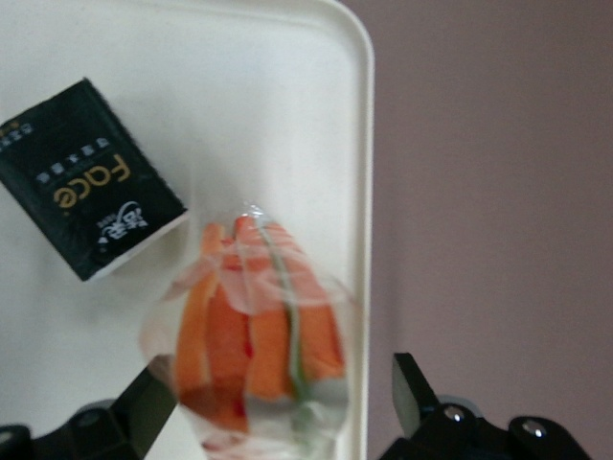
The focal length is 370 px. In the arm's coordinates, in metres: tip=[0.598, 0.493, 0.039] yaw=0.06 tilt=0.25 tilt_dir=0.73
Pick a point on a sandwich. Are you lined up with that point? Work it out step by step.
Sandwich: pixel (254, 326)
Going straight down, the gripper lands at: (287, 357)
Gap right in the picture ≈ -0.015 m
Gap up in the picture ≈ 0.024 m
Picture right, in the arm's axes = (cos(yaw), sin(yaw)) = (cos(0.06), sin(0.06)) = (0.998, 0.060)
Picture up, in the arm's axes = (-sin(yaw), cos(yaw)) = (-0.060, 0.998)
Move = gap right × picture right + gap up × picture up = -0.015 × (0.998, 0.060) + 0.024 × (-0.060, 0.998) = (-0.016, 0.023) m
Target = tip + move = (0.598, 0.493) + (-0.016, 0.023) = (0.582, 0.516) m
Length of the move = √((-0.016)² + 0.023²) = 0.028 m
Lined up (within 0.02 m)? 0.028 ≥ 0.02, so no
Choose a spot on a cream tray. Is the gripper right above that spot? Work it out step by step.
Cream tray: pixel (239, 95)
Going straight down, the gripper lands at: (287, 357)
Gap right in the picture ≈ -0.018 m
Gap up in the picture ≈ 0.129 m
Picture right, in the arm's axes = (cos(yaw), sin(yaw)) = (cos(0.06), sin(0.06)) = (0.998, 0.060)
Picture up, in the arm's axes = (-sin(yaw), cos(yaw)) = (-0.060, 0.998)
Move = gap right × picture right + gap up × picture up = -0.018 × (0.998, 0.060) + 0.129 × (-0.060, 0.998) = (-0.026, 0.128) m
Target = tip + move = (0.598, 0.493) + (-0.026, 0.128) = (0.572, 0.621) m
Length of the move = √((-0.026)² + 0.128²) = 0.131 m
Lined up (within 0.02 m)? 0.131 ≥ 0.02, so no
